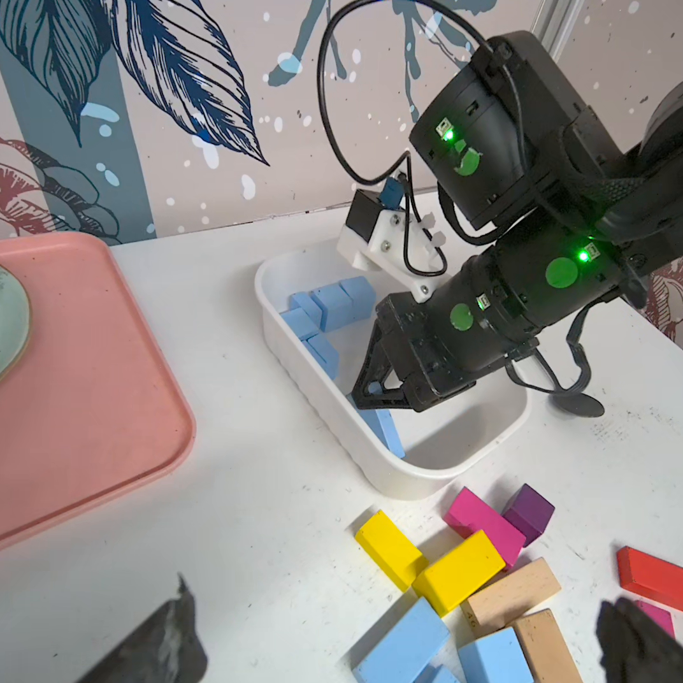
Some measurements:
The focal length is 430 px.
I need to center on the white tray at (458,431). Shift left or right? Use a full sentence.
From the hand's current position, the white tray at (458,431) is to the right.

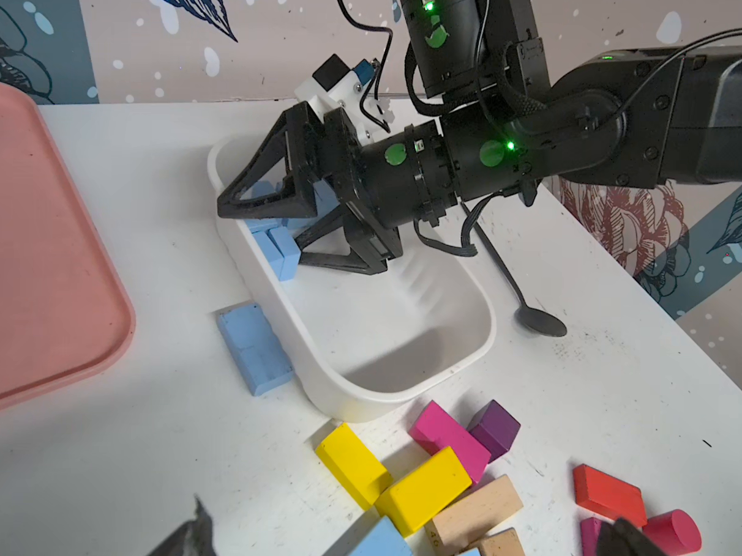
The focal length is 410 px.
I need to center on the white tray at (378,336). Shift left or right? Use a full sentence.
From the hand's current position, the white tray at (378,336) is to the left.

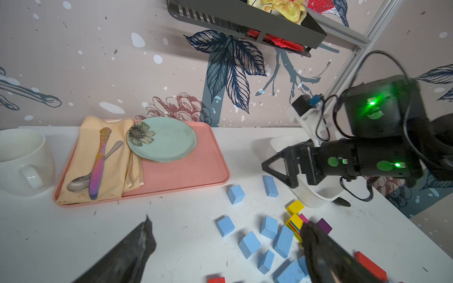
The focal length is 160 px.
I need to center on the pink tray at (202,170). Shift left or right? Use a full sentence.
From the hand's current position, the pink tray at (202,170) is to the left.

